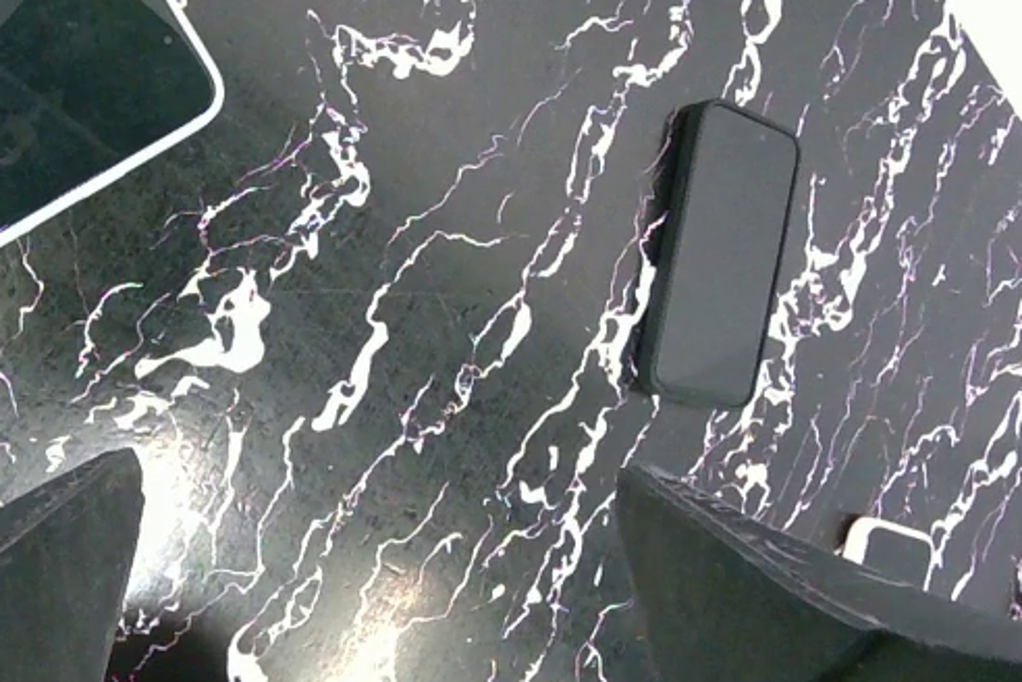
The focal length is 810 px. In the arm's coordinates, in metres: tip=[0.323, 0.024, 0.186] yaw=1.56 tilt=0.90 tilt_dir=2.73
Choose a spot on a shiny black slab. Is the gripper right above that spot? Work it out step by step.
Shiny black slab: pixel (352, 317)
Spot straight below the gripper: (179, 394)
Offset right in the picture ≈ 0.071 m
Offset up in the picture ≈ 0.031 m
Picture right, in the arm's axes = (cos(yaw), sin(yaw)) = (cos(1.56), sin(1.56)) = (0.011, 1.000)
Picture up, in the arm's axes = (-sin(yaw), cos(yaw)) = (-1.000, 0.011)
Move = offset right * picture right + offset up * picture up = 0.071 * (0.011, 1.000) + 0.031 * (-1.000, 0.011) = (-0.030, 0.071) m
Goal = tip + move = (0.323, 0.024) + (-0.030, 0.071) = (0.293, 0.095) m
Length of the move = sqrt((-0.030)^2 + 0.071^2) = 0.077 m
Lined up (within 0.02 m)? 0.077 >= 0.02, so no
